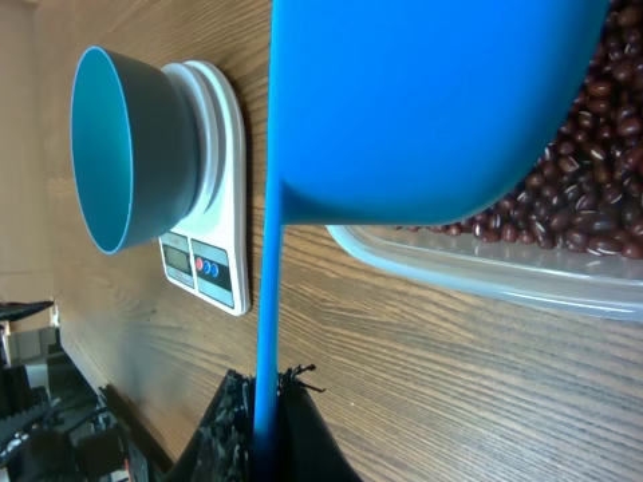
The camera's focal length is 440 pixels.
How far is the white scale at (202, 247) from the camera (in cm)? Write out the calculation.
Physical span ≈ 21.4 cm
Edges: (200, 62), (204, 299)
Span in pixels = sqrt((204 - 200)^2 + (299 - 62)^2) = 237 px
Distance = focal length * physical span / span in pixels = 440 * 21.4 / 237 = 39.7 cm
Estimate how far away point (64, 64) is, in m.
0.80
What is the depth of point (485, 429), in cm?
22.5
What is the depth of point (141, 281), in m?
0.60
